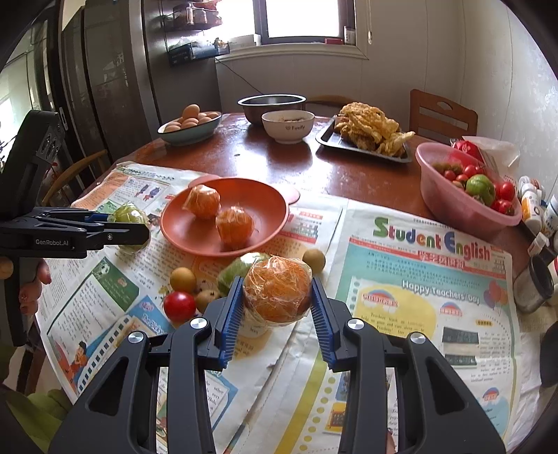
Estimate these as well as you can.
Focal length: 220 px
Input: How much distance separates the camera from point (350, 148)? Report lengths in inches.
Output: 14.5 inches.
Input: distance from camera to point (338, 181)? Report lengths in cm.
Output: 32.0 centimeters.
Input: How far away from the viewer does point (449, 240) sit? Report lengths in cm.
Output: 20.4 centimeters.
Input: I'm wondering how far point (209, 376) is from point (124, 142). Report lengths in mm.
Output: 1194 millimeters.
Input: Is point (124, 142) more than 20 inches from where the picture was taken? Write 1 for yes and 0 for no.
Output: 1
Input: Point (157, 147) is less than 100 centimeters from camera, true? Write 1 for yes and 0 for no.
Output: 1
